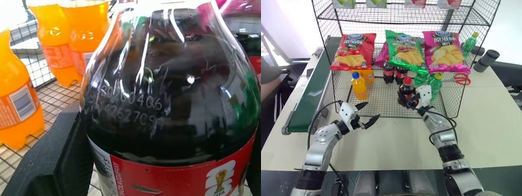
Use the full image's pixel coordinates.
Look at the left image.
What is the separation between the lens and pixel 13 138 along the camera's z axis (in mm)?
245

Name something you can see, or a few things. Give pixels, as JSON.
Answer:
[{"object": "bottle", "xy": [171, 128]}]

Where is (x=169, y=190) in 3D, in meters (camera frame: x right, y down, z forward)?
(0.011, 0.025, 0.063)

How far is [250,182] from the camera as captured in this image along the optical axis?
7.9 centimetres

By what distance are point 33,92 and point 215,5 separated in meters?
0.221

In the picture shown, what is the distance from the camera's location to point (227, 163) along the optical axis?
0.203 feet

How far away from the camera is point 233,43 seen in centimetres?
7.1

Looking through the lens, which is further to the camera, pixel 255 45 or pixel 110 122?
pixel 255 45

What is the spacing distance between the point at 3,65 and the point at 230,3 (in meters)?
0.202

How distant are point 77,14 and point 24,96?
0.107m

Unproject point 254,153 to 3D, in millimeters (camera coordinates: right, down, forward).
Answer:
(42, 19, 77)

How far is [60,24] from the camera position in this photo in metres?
0.298

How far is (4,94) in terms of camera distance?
22.2 cm

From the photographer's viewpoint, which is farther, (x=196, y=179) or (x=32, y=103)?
(x=32, y=103)

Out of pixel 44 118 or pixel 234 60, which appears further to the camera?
pixel 44 118

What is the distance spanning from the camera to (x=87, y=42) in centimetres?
27.6

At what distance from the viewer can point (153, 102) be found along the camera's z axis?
6.0 cm

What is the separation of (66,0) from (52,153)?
24.1cm
